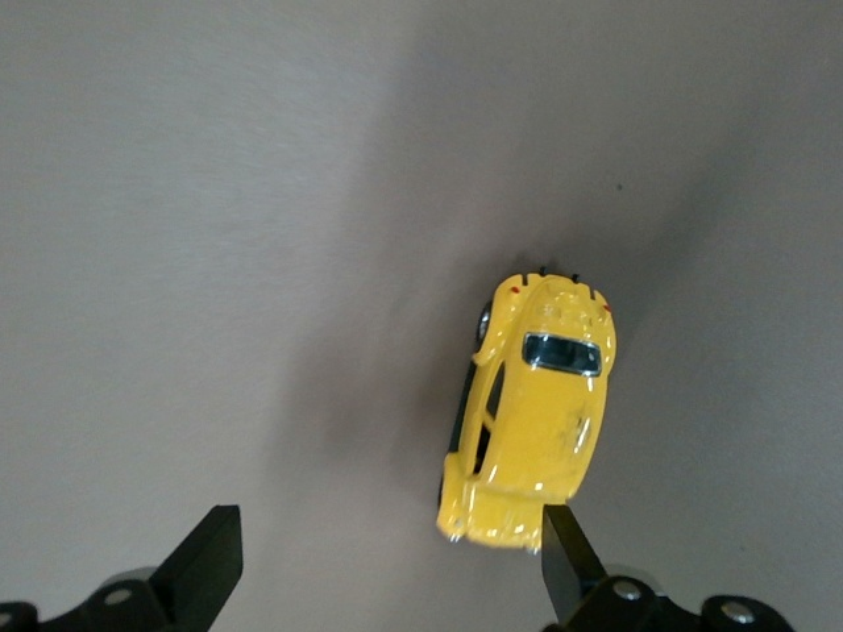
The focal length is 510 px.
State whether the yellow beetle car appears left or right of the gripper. To grasp the yellow beetle car, the jaws have to slide right.
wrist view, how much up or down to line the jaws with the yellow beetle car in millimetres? Measured in the wrist cam image, the yellow beetle car's vertical distance from the end effector's aim line is 39 millimeters up.
